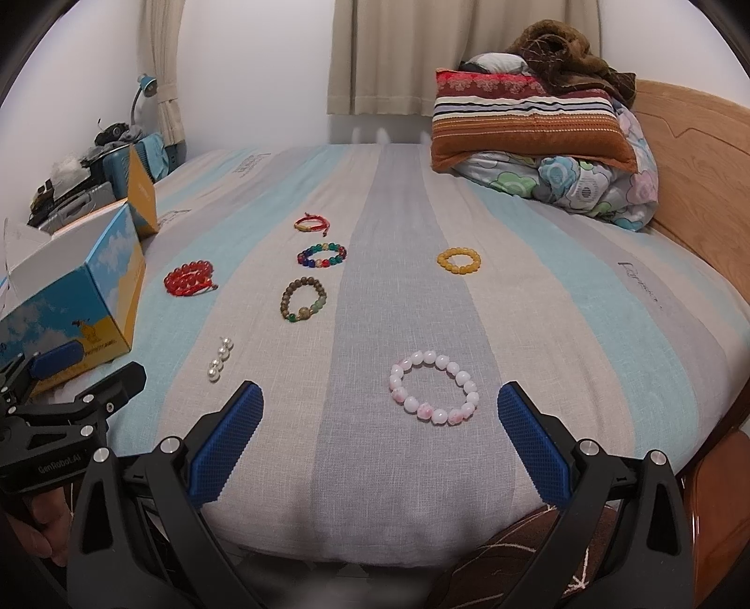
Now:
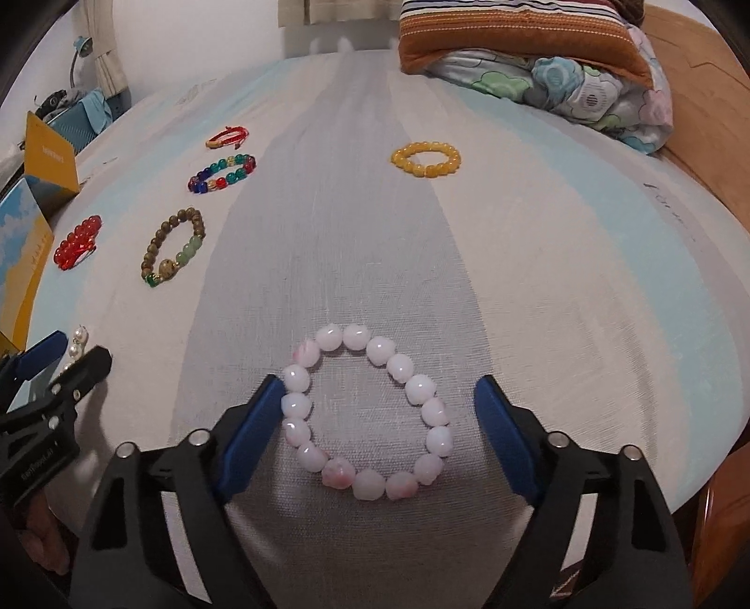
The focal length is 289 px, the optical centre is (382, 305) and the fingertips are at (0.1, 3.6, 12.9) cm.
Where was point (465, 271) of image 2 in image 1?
[483, 328]
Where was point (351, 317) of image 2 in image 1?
[427, 346]
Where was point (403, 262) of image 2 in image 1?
[451, 322]
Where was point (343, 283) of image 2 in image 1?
[421, 330]
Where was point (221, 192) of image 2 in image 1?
[327, 269]
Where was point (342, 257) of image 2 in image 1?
[418, 318]
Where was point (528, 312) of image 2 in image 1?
[517, 348]
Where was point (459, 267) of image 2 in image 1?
[480, 326]
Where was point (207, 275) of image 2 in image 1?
[337, 319]
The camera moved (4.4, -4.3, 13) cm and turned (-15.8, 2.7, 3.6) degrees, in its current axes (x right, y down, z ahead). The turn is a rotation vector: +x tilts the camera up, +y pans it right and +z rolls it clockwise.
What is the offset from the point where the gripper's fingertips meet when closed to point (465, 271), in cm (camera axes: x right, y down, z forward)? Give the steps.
Same point in image 1: (483, 328)
Lens distortion: small
Without the rotation = (483, 328) rotated by (15.8, -2.7, -3.6) degrees = (468, 242)
Shift in y = 242 - 271 = -29 px
Pixels from centre = 242 - 305 = -63 px
Depth = (focal length × move down - pixels from centre × move ahead) / shift = (289 × (-4.3) - (-63) × 13) / (-29) = (-1242.7 - (-819)) / (-29) = -423.7 / (-29) = 14.6 cm
Right of the camera = (x - centre x) × depth / focal length = (465 - 382) × 14.6 / 289 = 4.2 cm
Down from the camera = (y - centre y) × depth / focal length = (271 - 305) × 14.6 / 289 = -1.7 cm
From the fingertips = (right, down, depth) - fingertips = (4.2, -1.7, 14.6) - (0.1, 3.6, 12.9) = (4.1, -5.3, 1.7) cm
Between the fingers? no
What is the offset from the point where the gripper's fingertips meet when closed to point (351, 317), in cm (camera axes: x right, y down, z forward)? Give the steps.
Same point in image 1: (427, 346)
Lens distortion: small
Without the rotation = (427, 346) rotated by (15.8, -2.7, -3.6) degrees = (413, 263)
Shift in x = 413 - 351 = 62 px
Pixels from centre = 413 - 382 = 31 px
Depth = (focal length × move right - pixels from centre × move ahead) / shift = (289 × 4.4 - 31 × 13) / 62 = (1271.6 - 403) / 62 = 868.6 / 62 = 14.0 cm
Right of the camera = (x - centre x) × depth / focal length = (351 - 382) × 14.0 / 289 = -1.5 cm
Down from the camera = (y - centre y) × depth / focal length = (317 - 305) × 14.0 / 289 = 0.6 cm
From the fingertips = (right, down, depth) - fingertips = (-1.5, 0.6, 14.0) - (0.1, 3.6, 12.9) = (-1.6, -3.0, 1.1) cm
Between the fingers? no
